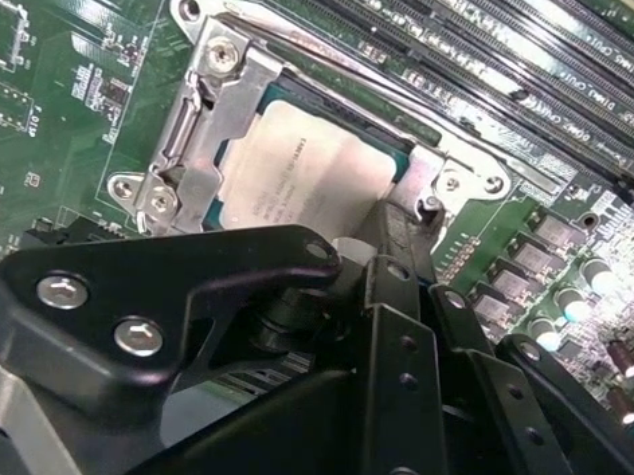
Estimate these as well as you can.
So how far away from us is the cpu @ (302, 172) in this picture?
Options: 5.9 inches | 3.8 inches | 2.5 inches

5.9 inches

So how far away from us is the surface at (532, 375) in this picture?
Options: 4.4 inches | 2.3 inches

4.4 inches

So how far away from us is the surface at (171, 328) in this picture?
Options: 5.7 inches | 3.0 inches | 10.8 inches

3.0 inches

